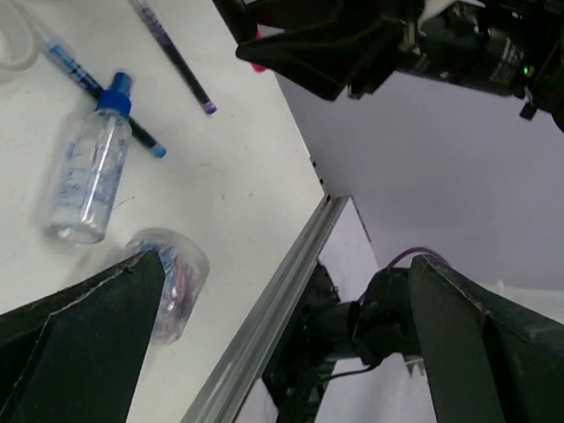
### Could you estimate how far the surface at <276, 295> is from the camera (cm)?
Approx. 49.9 cm

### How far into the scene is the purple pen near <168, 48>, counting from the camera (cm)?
Approx. 42.6 cm

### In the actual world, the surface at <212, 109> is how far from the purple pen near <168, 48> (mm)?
Approx. 69 mm

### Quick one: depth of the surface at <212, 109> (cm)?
Approx. 46.0 cm

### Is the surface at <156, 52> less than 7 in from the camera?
No

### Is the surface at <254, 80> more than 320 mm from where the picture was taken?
Yes

